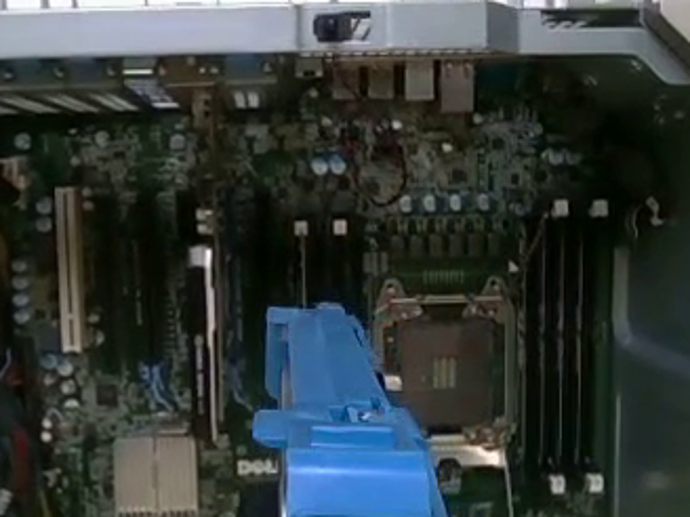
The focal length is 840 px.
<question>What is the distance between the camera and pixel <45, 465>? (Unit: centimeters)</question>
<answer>Somewhere near 43.7 cm.</answer>
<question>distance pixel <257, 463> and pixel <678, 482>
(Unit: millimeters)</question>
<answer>Somewhere around 207 mm.</answer>
